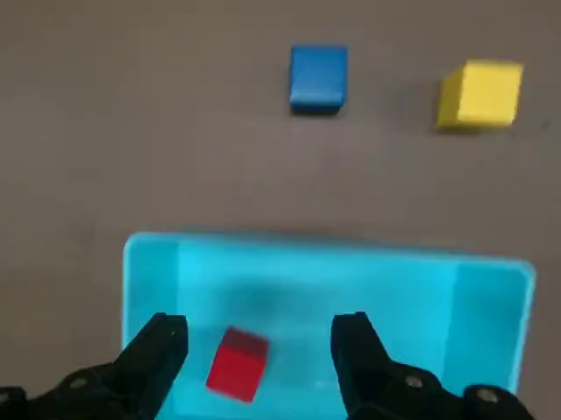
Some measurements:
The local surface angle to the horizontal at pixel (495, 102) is 1 degree.
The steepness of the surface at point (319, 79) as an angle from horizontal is 2 degrees.
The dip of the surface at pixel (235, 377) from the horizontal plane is 1 degree.
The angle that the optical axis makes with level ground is 84 degrees.
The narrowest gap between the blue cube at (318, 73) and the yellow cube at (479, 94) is 99 mm.
